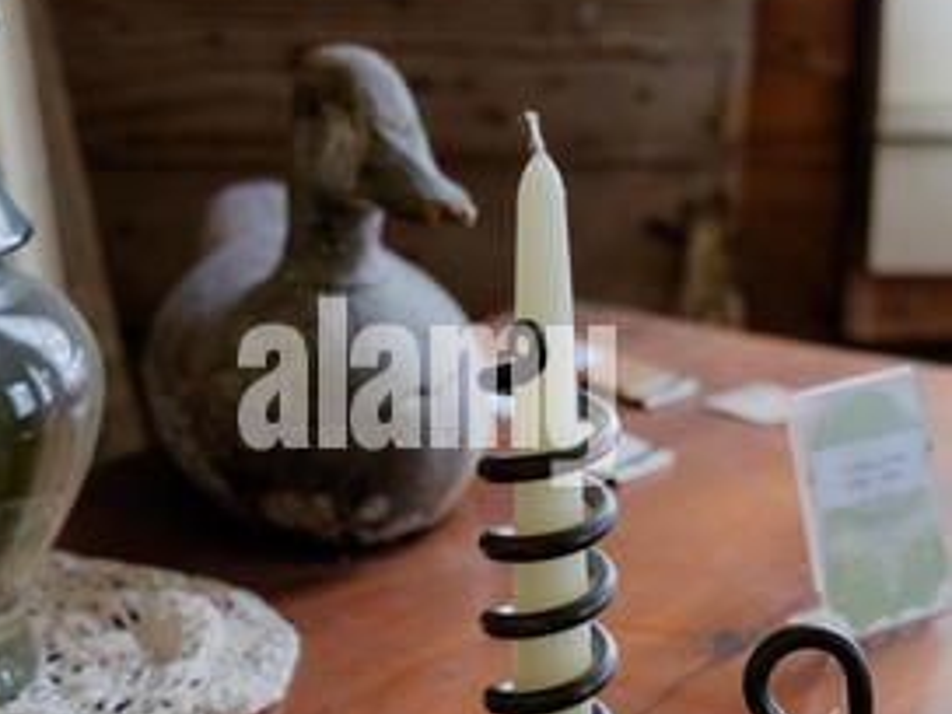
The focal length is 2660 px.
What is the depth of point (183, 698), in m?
0.909
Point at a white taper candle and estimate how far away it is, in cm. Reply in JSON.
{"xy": [551, 435], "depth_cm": 75.2}
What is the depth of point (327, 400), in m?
1.023
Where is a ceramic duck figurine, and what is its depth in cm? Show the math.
Pixel: (288, 288)
Edges: (281, 526), (358, 47)
Size in the image = √((358 - 281)² + (526 - 47)²) = 485 px
Physical size ≈ 19.1 cm
Depth = focal length · physical size / size in the image = 2660 · 19.1 / 485 = 104.8 cm
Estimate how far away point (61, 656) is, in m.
0.954
